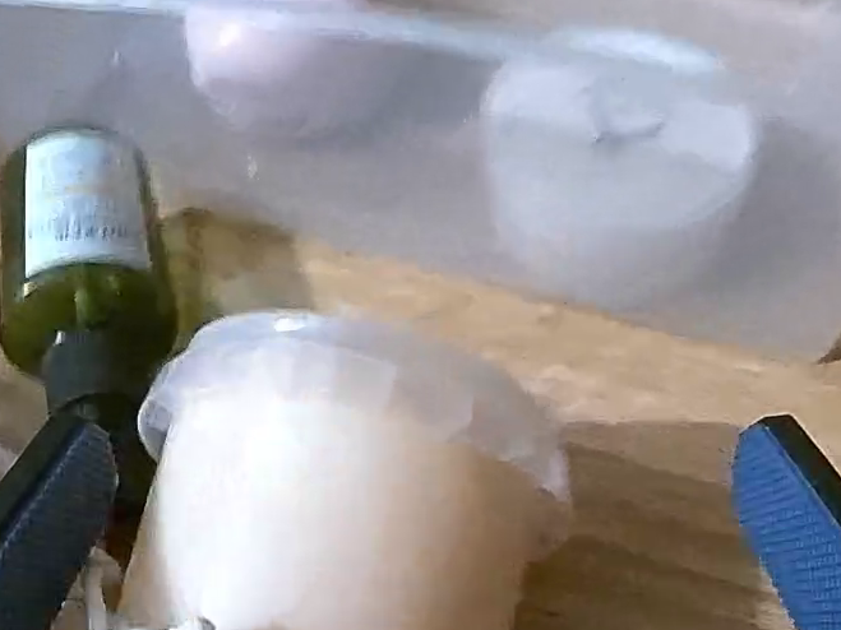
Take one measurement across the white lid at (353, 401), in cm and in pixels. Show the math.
True size: about 5.7 cm
Edges: (162, 372), (557, 432)
Apparent size = sqrt((557 - 162)^2 + (432 - 372)^2) = 400 px
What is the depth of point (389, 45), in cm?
13.4
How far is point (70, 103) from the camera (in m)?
0.188
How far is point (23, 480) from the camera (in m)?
0.083
